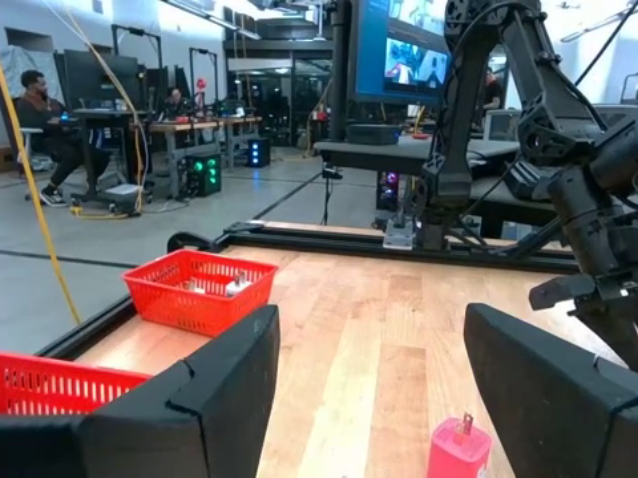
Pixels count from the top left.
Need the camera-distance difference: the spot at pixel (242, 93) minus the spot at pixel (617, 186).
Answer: It's 489.9cm farther away.
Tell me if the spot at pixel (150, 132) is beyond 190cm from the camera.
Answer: yes
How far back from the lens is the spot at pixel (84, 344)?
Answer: It's roughly 46.3cm from the lens.
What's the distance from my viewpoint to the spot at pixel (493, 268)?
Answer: Somewhere near 71.6cm.
